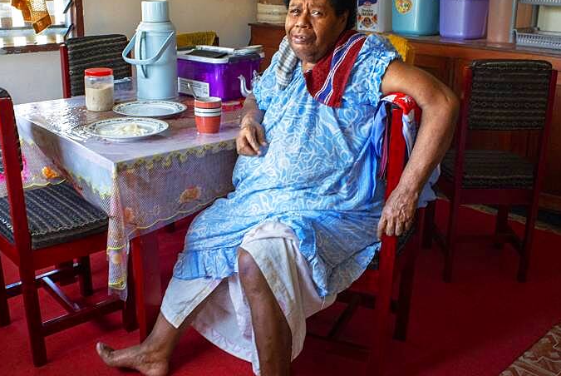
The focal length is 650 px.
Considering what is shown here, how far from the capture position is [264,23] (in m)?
4.45

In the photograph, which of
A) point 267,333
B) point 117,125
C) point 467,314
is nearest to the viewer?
point 267,333

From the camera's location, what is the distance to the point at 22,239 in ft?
6.29

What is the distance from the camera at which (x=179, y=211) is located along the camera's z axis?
1954mm

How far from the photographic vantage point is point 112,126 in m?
2.02

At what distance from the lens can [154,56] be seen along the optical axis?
2215 millimetres

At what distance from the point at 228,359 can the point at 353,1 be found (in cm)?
120

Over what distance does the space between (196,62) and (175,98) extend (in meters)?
0.18

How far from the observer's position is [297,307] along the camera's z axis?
5.76ft

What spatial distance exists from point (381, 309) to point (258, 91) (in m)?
0.79

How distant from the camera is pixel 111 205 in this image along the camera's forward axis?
5.83 ft

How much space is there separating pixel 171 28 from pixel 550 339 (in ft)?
5.63

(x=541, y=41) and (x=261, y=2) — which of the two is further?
(x=261, y=2)

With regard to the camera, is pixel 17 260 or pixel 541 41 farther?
pixel 541 41

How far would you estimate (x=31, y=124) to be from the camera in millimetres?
2127

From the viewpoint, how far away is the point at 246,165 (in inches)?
78.0

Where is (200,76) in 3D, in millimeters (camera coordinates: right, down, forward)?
(-305, -427, 2463)

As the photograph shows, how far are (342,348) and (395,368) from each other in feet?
0.70

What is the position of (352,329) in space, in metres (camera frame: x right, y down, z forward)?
(0.26, 0.51, 2.35)

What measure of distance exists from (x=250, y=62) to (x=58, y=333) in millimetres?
1205

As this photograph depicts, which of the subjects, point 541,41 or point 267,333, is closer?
point 267,333

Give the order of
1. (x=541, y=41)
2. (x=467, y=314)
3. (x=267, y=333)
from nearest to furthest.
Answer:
(x=267, y=333)
(x=467, y=314)
(x=541, y=41)

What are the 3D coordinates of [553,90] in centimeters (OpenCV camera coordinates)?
(109, -39, 260)
